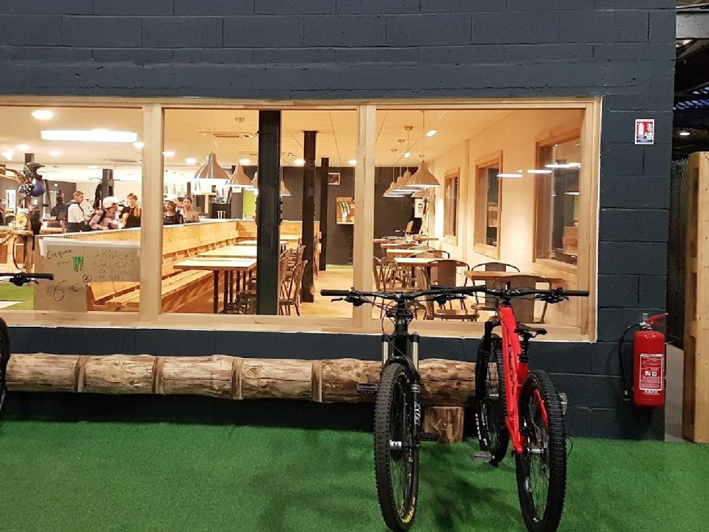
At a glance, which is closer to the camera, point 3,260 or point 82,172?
point 3,260

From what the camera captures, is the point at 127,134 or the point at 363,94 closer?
the point at 363,94

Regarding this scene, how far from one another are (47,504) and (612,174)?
3608 mm

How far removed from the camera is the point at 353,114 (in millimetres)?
8270

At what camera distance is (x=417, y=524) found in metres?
3.11

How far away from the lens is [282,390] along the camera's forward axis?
13.8 feet

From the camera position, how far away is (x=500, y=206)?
9129mm

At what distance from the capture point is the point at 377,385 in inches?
117

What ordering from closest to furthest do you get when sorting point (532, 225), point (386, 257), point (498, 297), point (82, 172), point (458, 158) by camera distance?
1. point (498, 297)
2. point (532, 225)
3. point (386, 257)
4. point (458, 158)
5. point (82, 172)

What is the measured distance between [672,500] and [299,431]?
2.07m

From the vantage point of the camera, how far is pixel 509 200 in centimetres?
868

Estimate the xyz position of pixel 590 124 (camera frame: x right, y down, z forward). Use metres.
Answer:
(1.44, -0.86, 4.37)

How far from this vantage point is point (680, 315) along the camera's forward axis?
303 inches

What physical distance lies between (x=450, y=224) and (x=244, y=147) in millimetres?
3908

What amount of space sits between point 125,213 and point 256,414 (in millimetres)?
4674

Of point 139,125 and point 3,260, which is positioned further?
point 3,260

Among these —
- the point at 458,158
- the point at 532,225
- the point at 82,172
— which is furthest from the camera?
the point at 82,172

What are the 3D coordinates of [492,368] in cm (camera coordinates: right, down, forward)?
(70, 52, 359)

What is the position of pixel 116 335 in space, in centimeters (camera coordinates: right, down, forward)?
(-155, 46, 448)

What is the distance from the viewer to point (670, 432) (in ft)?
15.1

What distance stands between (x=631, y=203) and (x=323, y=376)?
214 centimetres

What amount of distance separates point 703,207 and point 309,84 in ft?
8.22

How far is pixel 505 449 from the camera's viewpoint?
351cm
